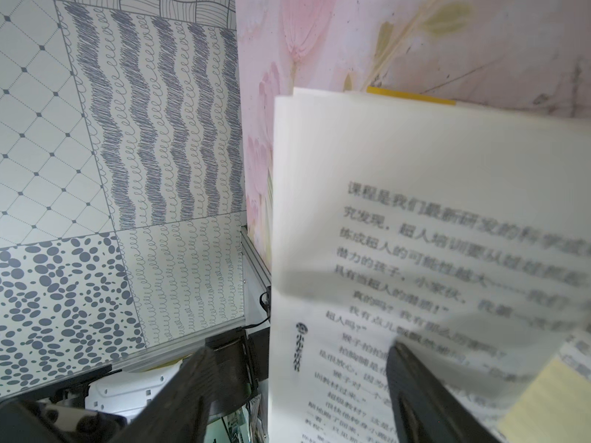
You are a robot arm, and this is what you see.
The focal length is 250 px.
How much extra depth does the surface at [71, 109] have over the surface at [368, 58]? 23.7 centimeters.
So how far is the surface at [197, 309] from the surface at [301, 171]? 69.8 centimeters.
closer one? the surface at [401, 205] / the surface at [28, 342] The surface at [401, 205].
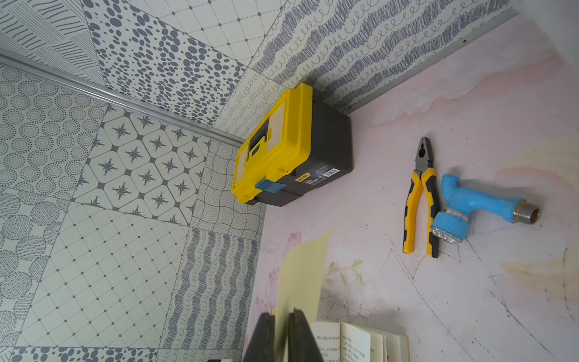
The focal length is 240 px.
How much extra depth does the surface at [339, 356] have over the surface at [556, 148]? 13.3 centimeters.
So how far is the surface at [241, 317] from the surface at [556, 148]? 90.3 centimeters.
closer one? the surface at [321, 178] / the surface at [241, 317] The surface at [321, 178].
